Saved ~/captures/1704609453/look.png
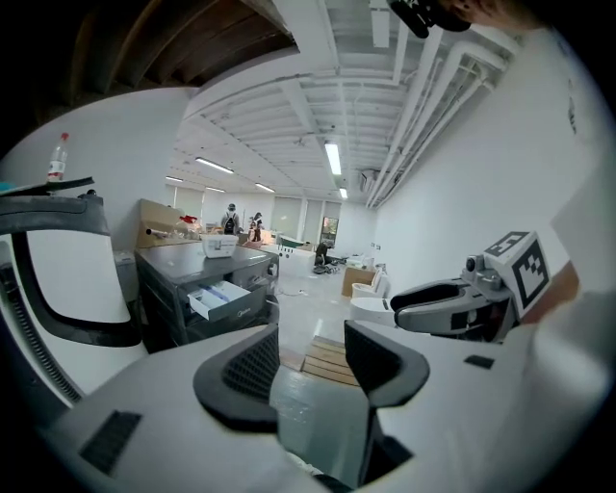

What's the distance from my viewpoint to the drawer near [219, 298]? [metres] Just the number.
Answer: 0.39
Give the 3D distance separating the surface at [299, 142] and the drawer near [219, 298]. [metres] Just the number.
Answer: 2.25
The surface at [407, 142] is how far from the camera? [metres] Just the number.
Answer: 1.31
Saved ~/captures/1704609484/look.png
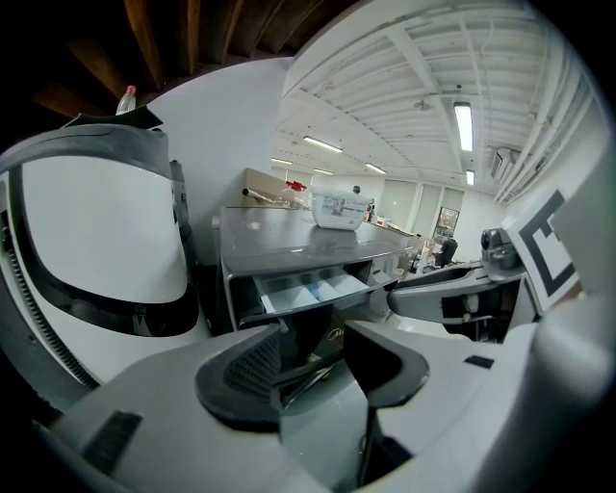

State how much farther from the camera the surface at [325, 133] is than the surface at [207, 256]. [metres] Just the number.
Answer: 1.68
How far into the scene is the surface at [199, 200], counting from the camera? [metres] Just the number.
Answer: 1.09
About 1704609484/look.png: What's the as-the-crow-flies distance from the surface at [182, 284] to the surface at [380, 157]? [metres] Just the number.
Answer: 4.96
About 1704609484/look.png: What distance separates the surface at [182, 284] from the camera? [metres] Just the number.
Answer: 0.30
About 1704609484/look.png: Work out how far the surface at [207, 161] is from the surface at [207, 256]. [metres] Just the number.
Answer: 0.91
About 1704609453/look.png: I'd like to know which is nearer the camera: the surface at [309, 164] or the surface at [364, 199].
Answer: surface at [309, 164]
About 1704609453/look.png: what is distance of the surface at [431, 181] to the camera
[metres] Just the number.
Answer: 1.36
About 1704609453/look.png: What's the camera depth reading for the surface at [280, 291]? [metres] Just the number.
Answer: 2.78
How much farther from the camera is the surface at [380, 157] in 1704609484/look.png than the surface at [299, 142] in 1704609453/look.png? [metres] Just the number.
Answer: 1.78
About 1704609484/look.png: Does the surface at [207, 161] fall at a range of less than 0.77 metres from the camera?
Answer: No
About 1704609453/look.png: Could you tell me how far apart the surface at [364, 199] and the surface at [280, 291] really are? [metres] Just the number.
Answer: 3.99
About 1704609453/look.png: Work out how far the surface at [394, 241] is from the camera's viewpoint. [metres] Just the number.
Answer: 2.65
